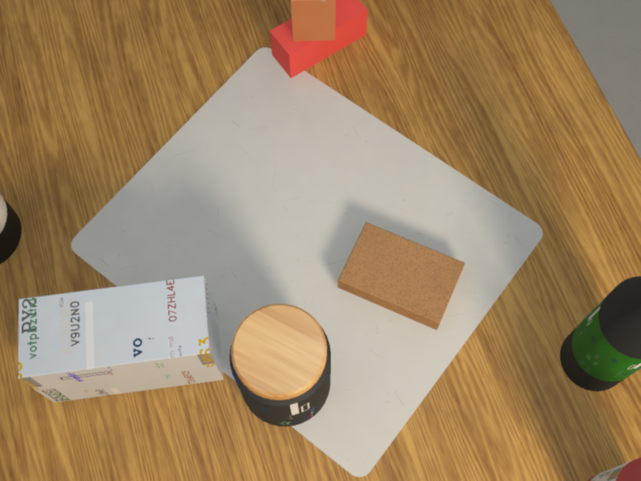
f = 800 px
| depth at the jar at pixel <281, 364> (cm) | 61.9 |
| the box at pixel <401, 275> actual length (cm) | 10.0 |
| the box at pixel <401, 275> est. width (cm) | 6.9 |
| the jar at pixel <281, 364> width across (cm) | 7.9 |
